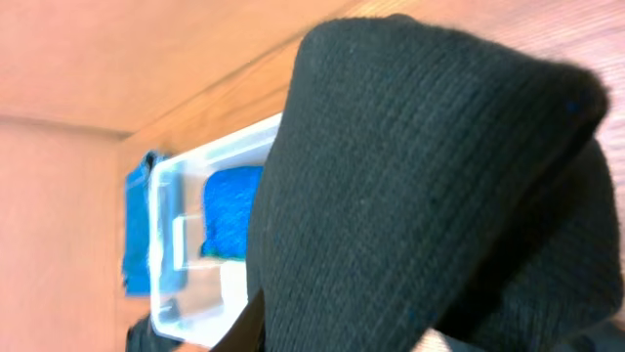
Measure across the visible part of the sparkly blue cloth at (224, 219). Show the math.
Physical span ≈ 15.8 cm
Endpoints: (217, 256), (235, 168)
Apparent span = √((235 − 217)² + (256 − 168)²) = 90 px
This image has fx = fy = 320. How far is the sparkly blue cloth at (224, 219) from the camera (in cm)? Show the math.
Distance from the camera = focal length × physical span / apparent span = 320 × 15.8 / 90 = 56.2 cm
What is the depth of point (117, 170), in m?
1.027
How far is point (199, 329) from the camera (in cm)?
49.3
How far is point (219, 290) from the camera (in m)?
0.612
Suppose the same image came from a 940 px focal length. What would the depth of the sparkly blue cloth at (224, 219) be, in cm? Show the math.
Distance from the camera = focal length × physical span / apparent span = 940 × 15.8 / 90 = 165.0 cm
